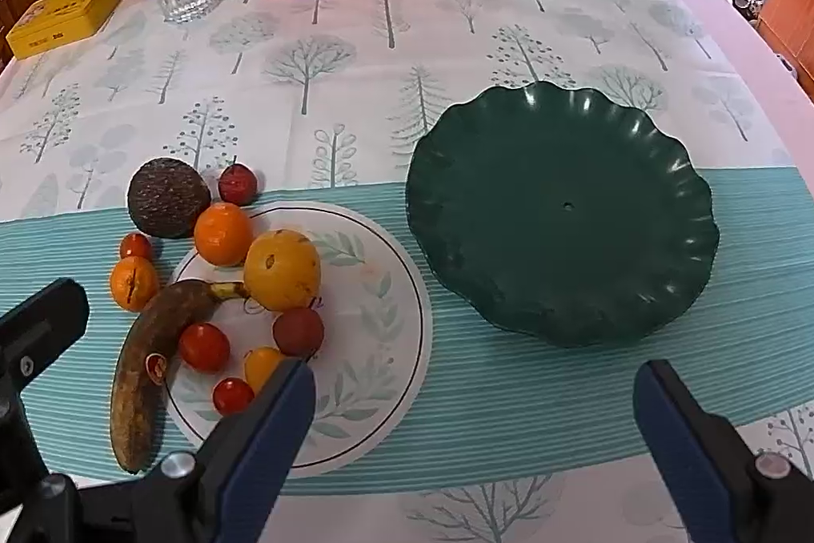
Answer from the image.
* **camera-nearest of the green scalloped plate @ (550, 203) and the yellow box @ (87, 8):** green scalloped plate
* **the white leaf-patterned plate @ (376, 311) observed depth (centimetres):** 32.3
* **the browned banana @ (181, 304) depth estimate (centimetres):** 28.4
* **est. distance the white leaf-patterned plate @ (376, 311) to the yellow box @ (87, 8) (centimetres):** 60.9
